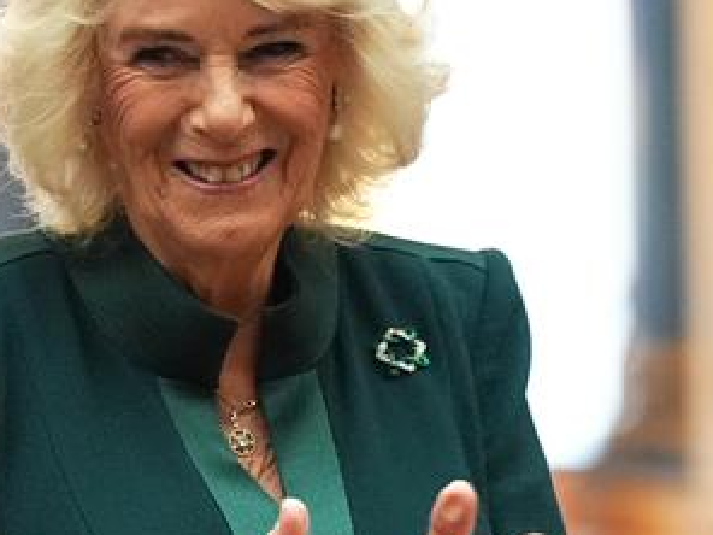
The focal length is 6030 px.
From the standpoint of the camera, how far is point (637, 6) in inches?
800

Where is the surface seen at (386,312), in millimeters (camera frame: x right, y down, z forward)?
(26, 39, 5279)

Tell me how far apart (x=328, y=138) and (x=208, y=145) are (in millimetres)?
438

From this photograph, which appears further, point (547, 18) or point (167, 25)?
point (547, 18)

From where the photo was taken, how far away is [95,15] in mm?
4906

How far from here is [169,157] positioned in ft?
16.1

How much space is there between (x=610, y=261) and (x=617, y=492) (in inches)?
147

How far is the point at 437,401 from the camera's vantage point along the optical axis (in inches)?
204

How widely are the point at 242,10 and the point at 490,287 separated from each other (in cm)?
63

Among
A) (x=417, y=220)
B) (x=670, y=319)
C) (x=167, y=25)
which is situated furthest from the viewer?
(x=417, y=220)

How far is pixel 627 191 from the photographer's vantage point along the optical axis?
79.0 feet

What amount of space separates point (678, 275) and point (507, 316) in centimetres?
1474

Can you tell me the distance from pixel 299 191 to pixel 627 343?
16.6m

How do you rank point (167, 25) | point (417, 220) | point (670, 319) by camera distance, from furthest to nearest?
point (417, 220), point (670, 319), point (167, 25)

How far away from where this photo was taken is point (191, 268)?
509cm

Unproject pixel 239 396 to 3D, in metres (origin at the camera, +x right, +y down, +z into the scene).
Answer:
(-0.10, 0.11, 5.14)

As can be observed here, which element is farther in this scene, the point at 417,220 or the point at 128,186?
the point at 417,220

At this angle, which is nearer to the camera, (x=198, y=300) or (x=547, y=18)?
(x=198, y=300)

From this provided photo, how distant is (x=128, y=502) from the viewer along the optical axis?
4.85 meters

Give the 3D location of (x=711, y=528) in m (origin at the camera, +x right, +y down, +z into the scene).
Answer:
(1.14, 0.84, 19.42)

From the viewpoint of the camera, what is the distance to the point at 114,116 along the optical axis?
16.3 feet

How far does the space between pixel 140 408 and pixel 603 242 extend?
19.2m

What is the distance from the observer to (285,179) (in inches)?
196
